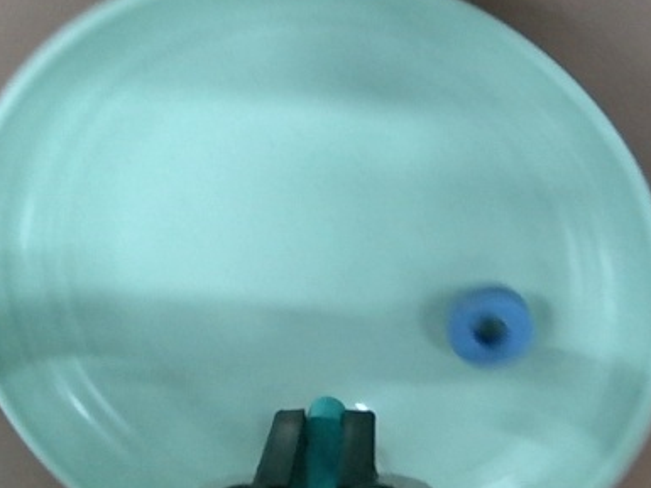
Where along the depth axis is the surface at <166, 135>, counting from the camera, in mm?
183 mm

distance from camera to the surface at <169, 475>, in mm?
227 mm

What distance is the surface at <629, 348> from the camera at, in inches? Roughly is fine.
7 in

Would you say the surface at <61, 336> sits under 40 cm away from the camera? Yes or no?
Yes

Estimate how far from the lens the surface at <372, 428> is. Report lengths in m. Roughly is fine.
0.15 m

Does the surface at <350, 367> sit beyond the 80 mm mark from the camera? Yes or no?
Yes

